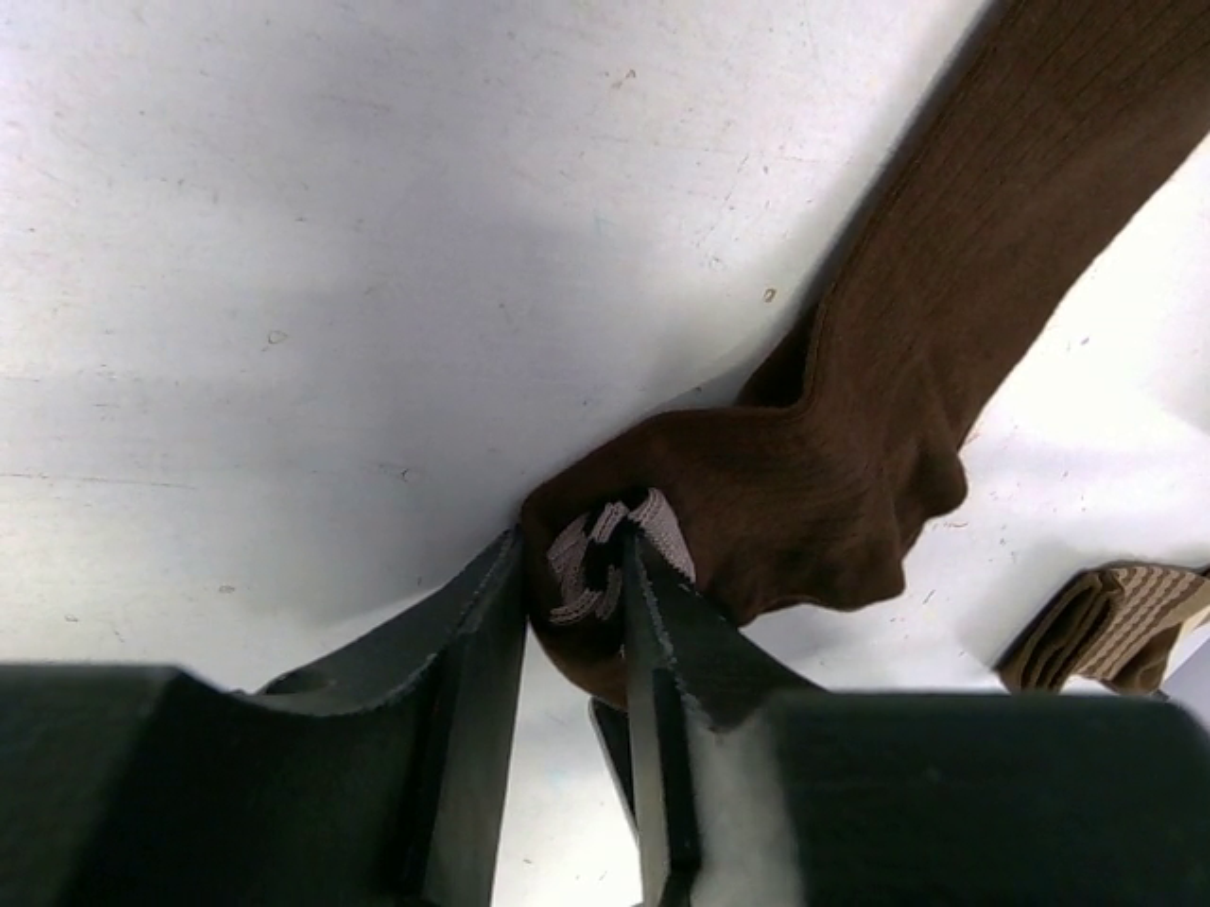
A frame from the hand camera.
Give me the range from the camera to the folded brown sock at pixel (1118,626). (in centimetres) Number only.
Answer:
38.4
